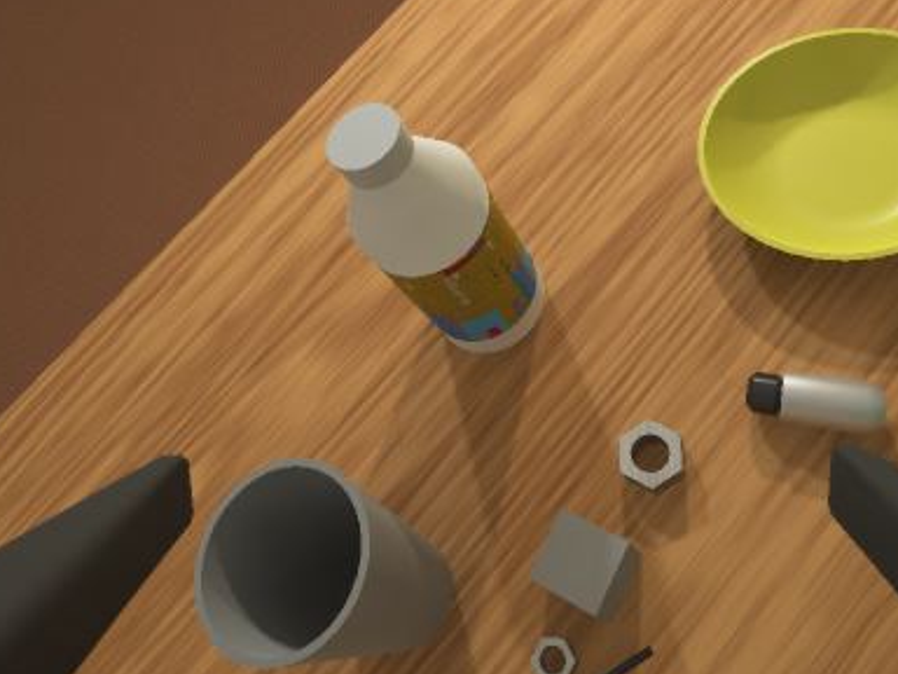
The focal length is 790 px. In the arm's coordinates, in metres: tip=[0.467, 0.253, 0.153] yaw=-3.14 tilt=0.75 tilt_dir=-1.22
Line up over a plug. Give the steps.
Plug: at (819, 401)
Going straight down, the gripper lands at: (679, 609)
Error right in the image ≈ 0.066 m
Error up in the image ≈ 0.071 m
Image right, in the arm's axes = (cos(yaw), sin(yaw)) = (cos(-3.14), sin(-3.14)) = (-1.000, -0.002)
Image up, in the arm's axes = (-sin(yaw), cos(yaw)) = (0.002, -1.000)
Move = error right × image right + error up × image up = 0.066 × (-1.000, -0.002) + 0.071 × (0.002, -1.000) = (-0.066, -0.071) m
Goal = tip + move = (0.467, 0.253) + (-0.066, -0.071) = (0.401, 0.182) m
Length of the move = √((-0.066)² + (-0.071)²) = 0.097 m
Lined up already (within 0.02 m)? 0.097 ≥ 0.02, so no
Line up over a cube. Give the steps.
Cube: at (585, 565)
Going straight down, the gripper lands at: (679, 609)
Error right in the image ≈ -0.030 m
Error up in the image ≈ 0.014 m
Image right, in the arm's axes = (cos(yaw), sin(yaw)) = (cos(-3.14), sin(-3.14)) = (-1.000, -0.002)
Image up, in the arm's axes = (-sin(yaw), cos(yaw)) = (0.002, -1.000)
Move = error right × image right + error up × image up = -0.030 × (-1.000, -0.002) + 0.014 × (0.002, -1.000) = (0.030, -0.014) m
Goal = tip + move = (0.467, 0.253) + (0.030, -0.014) = (0.497, 0.239) m
Length of the move = √(0.030² + (-0.014)²) = 0.033 m
Lined up already (within 0.02 m)? 0.033 ≥ 0.02, so no
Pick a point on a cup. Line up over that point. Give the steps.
Cup: at (307, 572)
Going straight down, the gripper lands at: (679, 609)
Error right in the image ≈ -0.145 m
Error up in the image ≈ 0.016 m
Image right, in the arm's axes = (cos(yaw), sin(yaw)) = (cos(-3.14), sin(-3.14)) = (-1.000, -0.002)
Image up, in the arm's axes = (-sin(yaw), cos(yaw)) = (0.002, -1.000)
Move = error right × image right + error up × image up = -0.145 × (-1.000, -0.002) + 0.016 × (0.002, -1.000) = (0.145, -0.016) m
Goal = tip + move = (0.467, 0.253) + (0.145, -0.016) = (0.612, 0.237) m
Length of the move = √(0.145² + (-0.016)²) = 0.146 m
Lined up already (within 0.02 m)? 0.146 ≥ 0.02, so no
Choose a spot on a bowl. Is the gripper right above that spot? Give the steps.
Bowl: at (852, 143)
Going straight down, the gripper lands at: (679, 609)
Error right in the image ≈ 0.106 m
Error up in the image ≈ 0.200 m
Image right, in the arm's axes = (cos(yaw), sin(yaw)) = (cos(-3.14), sin(-3.14)) = (-1.000, -0.002)
Image up, in the arm's axes = (-sin(yaw), cos(yaw)) = (0.002, -1.000)
Move = error right × image right + error up × image up = 0.106 × (-1.000, -0.002) + 0.200 × (0.002, -1.000) = (-0.106, -0.200) m
Goal = tip + move = (0.467, 0.253) + (-0.106, -0.200) = (0.361, 0.053) m
Length of the move = √((-0.106)² + (-0.200)²) = 0.226 m
Lined up (within 0.02 m)? 0.226 ≥ 0.02, so no
